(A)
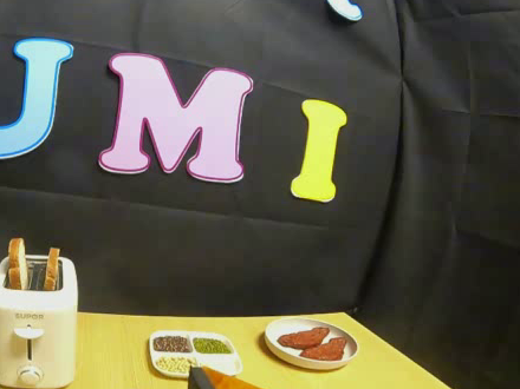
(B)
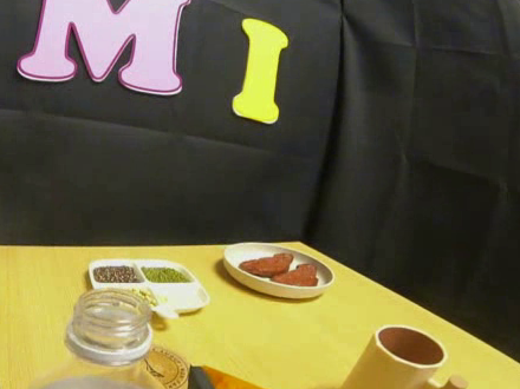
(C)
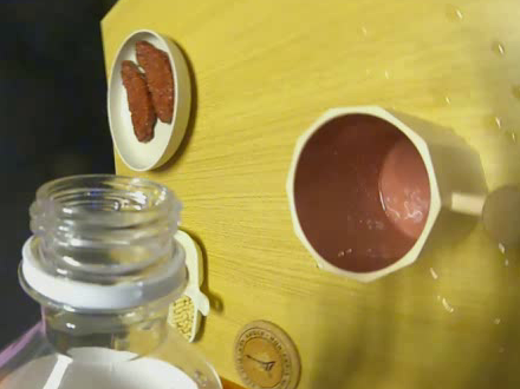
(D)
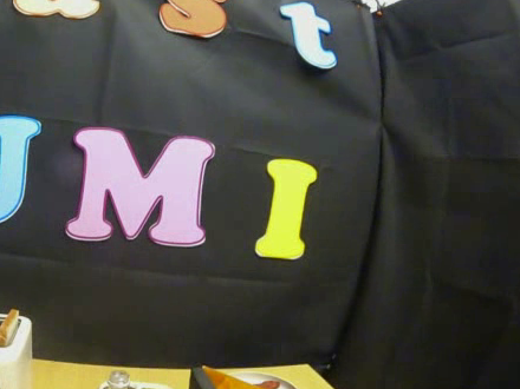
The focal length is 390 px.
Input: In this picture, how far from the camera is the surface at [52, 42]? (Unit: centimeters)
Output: 80.2
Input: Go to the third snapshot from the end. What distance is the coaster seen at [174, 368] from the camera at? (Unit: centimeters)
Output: 33.3
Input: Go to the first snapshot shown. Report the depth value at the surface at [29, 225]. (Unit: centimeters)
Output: 68.5
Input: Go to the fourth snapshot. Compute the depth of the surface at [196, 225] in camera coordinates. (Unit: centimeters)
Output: 95.0
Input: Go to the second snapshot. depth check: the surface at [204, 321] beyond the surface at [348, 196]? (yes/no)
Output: No.
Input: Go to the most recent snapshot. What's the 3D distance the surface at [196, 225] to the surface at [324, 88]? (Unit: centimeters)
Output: 64.5
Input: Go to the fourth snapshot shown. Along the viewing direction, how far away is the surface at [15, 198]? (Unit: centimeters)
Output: 74.7
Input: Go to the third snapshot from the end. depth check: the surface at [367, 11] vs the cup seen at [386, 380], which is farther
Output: surface at [367, 11]
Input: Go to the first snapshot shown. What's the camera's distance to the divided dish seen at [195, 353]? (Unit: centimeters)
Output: 60.4
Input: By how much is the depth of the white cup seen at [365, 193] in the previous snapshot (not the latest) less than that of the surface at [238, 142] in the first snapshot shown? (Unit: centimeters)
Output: 70.1
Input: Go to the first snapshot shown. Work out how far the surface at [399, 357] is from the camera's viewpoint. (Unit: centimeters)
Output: 74.1
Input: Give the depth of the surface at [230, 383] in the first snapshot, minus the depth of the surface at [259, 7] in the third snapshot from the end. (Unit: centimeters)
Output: -78.8
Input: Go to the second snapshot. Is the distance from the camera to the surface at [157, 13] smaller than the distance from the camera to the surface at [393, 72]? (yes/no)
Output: Yes.
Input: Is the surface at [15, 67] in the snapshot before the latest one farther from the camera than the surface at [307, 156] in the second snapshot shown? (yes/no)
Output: No.
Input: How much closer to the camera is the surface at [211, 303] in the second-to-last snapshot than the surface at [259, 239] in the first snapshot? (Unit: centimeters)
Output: 55.4
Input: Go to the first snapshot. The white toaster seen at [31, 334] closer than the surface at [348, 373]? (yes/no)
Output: Yes.
